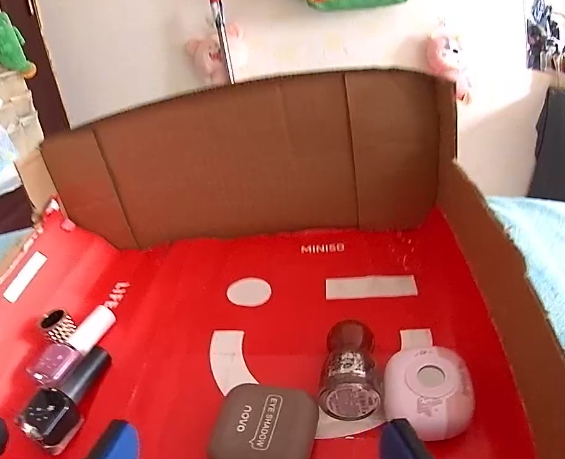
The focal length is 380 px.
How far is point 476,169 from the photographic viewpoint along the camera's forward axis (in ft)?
4.41

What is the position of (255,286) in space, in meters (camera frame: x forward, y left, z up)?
(0.281, 0.020, -0.043)

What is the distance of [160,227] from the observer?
34.8 centimetres

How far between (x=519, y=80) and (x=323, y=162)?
1.31m

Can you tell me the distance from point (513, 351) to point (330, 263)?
0.16 meters

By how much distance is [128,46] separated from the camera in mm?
1207

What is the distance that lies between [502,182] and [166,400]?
1.53m

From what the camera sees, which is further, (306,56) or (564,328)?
(306,56)

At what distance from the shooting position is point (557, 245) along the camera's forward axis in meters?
0.29

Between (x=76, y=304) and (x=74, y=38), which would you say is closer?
(x=76, y=304)

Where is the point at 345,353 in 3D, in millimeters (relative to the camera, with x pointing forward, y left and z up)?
(180, -32, -60)

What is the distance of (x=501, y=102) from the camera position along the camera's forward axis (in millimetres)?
1203

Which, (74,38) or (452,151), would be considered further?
(74,38)

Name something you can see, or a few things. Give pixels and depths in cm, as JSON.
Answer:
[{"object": "cardboard tray", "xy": [257, 154], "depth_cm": 30.5}, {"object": "brown compact", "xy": [263, 440], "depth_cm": 15.0}]

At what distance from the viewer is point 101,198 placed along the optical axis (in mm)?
336

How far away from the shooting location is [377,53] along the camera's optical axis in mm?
1182

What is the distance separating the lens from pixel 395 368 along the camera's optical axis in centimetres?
17.1

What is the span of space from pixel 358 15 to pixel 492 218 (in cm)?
119.1
